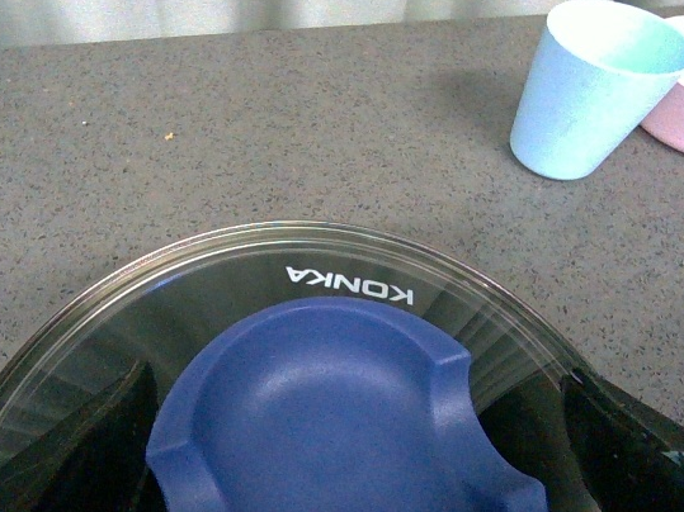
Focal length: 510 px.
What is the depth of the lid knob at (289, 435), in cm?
7.9
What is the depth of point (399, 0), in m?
0.413
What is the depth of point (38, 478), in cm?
6.7
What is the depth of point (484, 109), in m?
0.355
